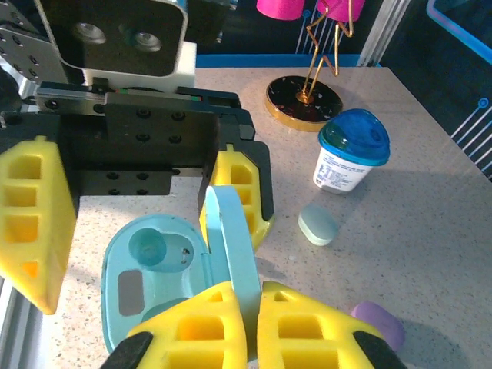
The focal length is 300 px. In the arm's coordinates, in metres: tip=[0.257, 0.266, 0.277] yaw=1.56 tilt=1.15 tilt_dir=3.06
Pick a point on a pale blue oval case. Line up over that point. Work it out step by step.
Pale blue oval case: pixel (159, 263)
Going straight down, the gripper lands at: (251, 299)
Error right in the picture ≈ -0.031 m
Error up in the picture ≈ 0.015 m
Picture right, in the arm's axes = (cos(yaw), sin(yaw)) = (cos(1.56), sin(1.56)) = (0.011, 1.000)
Picture up, in the arm's axes = (-sin(yaw), cos(yaw)) = (-1.000, 0.011)
Move = error right × picture right + error up × picture up = -0.031 × (0.011, 1.000) + 0.015 × (-1.000, 0.011) = (-0.015, -0.031) m
Goal = tip + move = (0.257, 0.266) + (-0.015, -0.031) = (0.242, 0.235) m
Length of the move = √((-0.015)² + (-0.031)²) = 0.034 m
Lined up before the move (within 0.02 m)? 0.034 ≥ 0.02, so no
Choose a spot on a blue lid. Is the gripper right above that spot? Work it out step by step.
Blue lid: pixel (354, 136)
Going straight down, the gripper lands at: (251, 299)
Error right in the picture ≈ 0.170 m
Error up in the picture ≈ 0.283 m
Picture right, in the arm's axes = (cos(yaw), sin(yaw)) = (cos(1.56), sin(1.56)) = (0.011, 1.000)
Picture up, in the arm's axes = (-sin(yaw), cos(yaw)) = (-1.000, 0.011)
Move = error right × picture right + error up × picture up = 0.170 × (0.011, 1.000) + 0.283 × (-1.000, 0.011) = (-0.281, 0.173) m
Goal = tip + move = (0.257, 0.266) + (-0.281, 0.173) = (-0.024, 0.439) m
Length of the move = √((-0.281)² + 0.173²) = 0.330 m
Lined up (within 0.02 m)? 0.330 ≥ 0.02, so no
